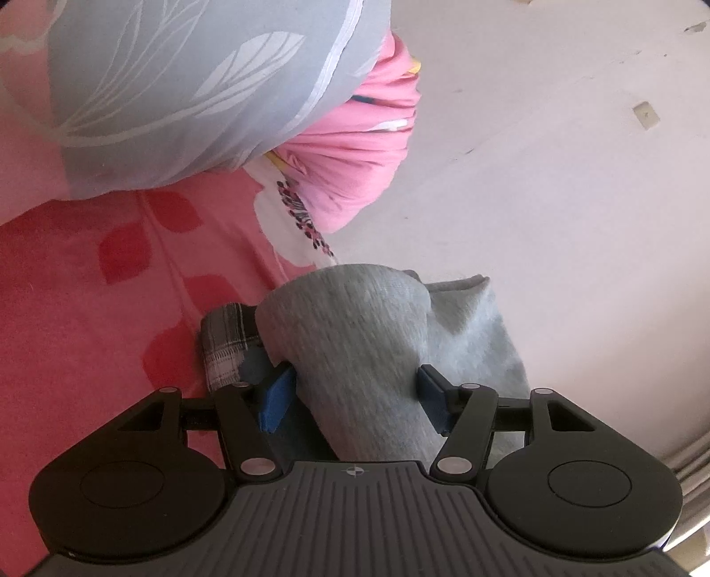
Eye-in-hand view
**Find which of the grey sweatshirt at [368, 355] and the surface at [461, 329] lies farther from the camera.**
the surface at [461, 329]

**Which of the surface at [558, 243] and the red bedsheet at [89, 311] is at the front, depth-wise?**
the red bedsheet at [89, 311]

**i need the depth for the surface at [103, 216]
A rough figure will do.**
around 7 inches

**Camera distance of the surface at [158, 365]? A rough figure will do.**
around 7 inches

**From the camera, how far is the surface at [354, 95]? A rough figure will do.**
around 13 inches

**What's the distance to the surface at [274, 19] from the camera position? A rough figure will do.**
around 4 inches

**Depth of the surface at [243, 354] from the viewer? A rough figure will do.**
around 7 inches

